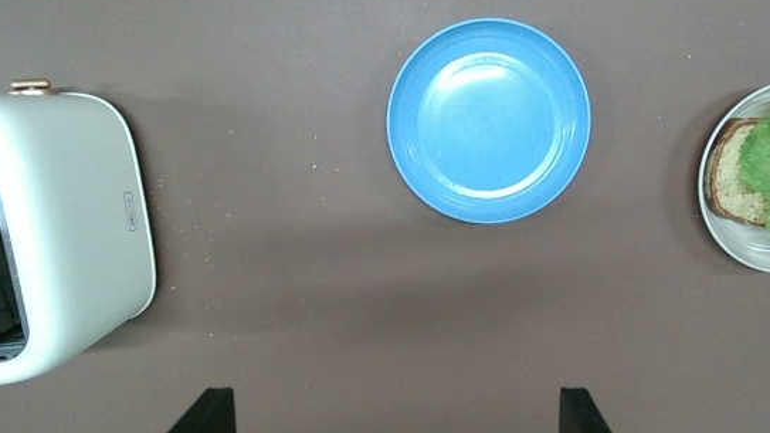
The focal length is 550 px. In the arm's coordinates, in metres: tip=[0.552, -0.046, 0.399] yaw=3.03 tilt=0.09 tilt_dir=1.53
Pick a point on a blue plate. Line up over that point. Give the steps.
Blue plate: pixel (488, 124)
Where the gripper would land: (421, 181)
Error right in the image ≈ 0.068 m
Error up in the image ≈ 0.054 m
Image right, in the arm's axes = (cos(yaw), sin(yaw)) = (cos(3.03), sin(3.03)) = (-0.994, 0.111)
Image up, in the arm's axes = (-sin(yaw), cos(yaw)) = (-0.111, -0.994)
Move = error right × image right + error up × image up = 0.068 × (-0.994, 0.111) + 0.054 × (-0.111, -0.994) = (-0.074, -0.046) m
Goal = tip + move = (0.552, -0.046) + (-0.074, -0.046) = (0.478, -0.092) m
Distance to move = √((-0.074)² + (-0.046)²) = 0.087 m
Already lined up (within 0.02 m)? 0.087 ≥ 0.02, so no
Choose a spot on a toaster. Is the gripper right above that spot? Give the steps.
Toaster: pixel (65, 269)
Where the gripper would land: (421, 181)
Error right in the image ≈ -0.277 m
Error up in the image ≈ -0.040 m
Image right, in the arm's axes = (cos(yaw), sin(yaw)) = (cos(3.03), sin(3.03)) = (-0.994, 0.111)
Image up, in the arm's axes = (-sin(yaw), cos(yaw)) = (-0.111, -0.994)
Move = error right × image right + error up × image up = -0.277 × (-0.994, 0.111) + (-0.040) × (-0.111, -0.994) = (0.280, 0.009) m
Goal = tip + move = (0.552, -0.046) + (0.280, 0.009) = (0.832, -0.037) m
Distance to move = √(0.280² + 0.009²) = 0.280 m
Lined up (within 0.02 m)? 0.280 ≥ 0.02, so no
